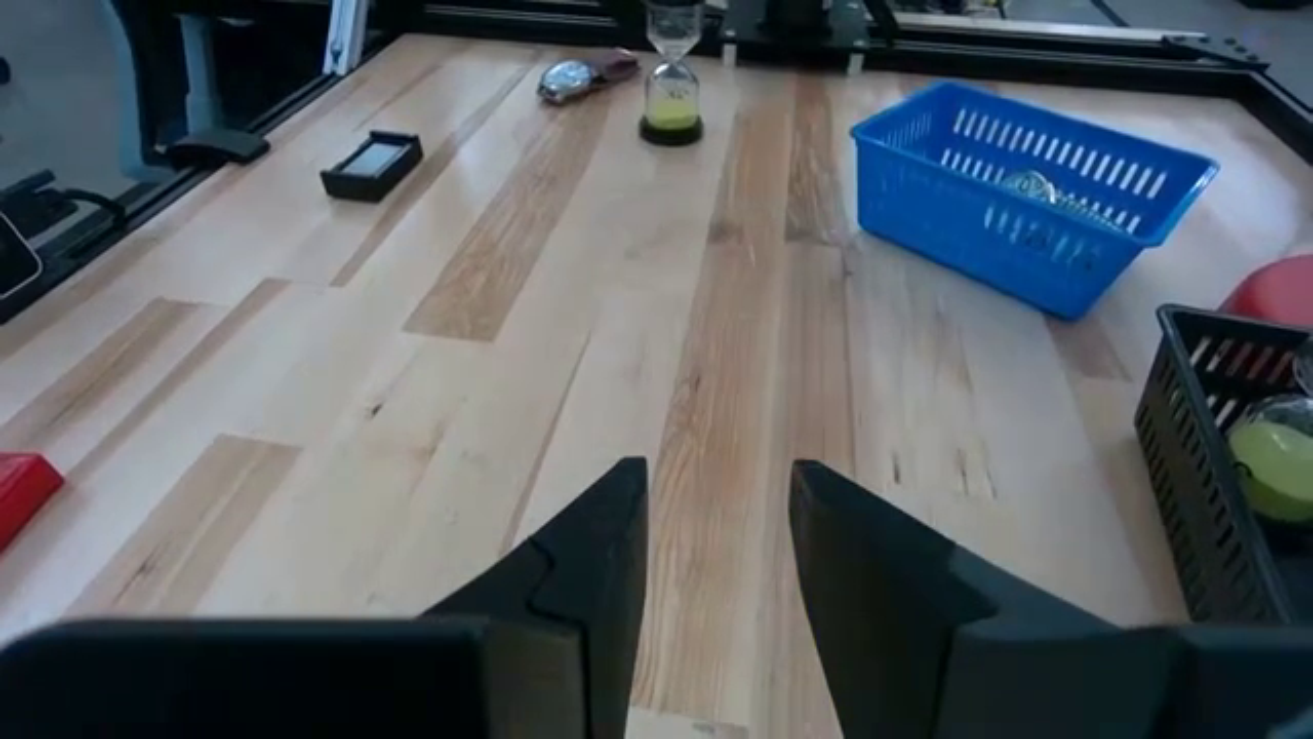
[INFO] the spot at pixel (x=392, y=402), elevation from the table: 0 in.
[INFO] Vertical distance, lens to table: 8 in.
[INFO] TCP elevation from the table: 5 in.
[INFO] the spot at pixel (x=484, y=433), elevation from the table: 0 in.
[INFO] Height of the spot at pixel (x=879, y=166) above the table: 2 in.
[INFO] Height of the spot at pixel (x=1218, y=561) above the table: 1 in.
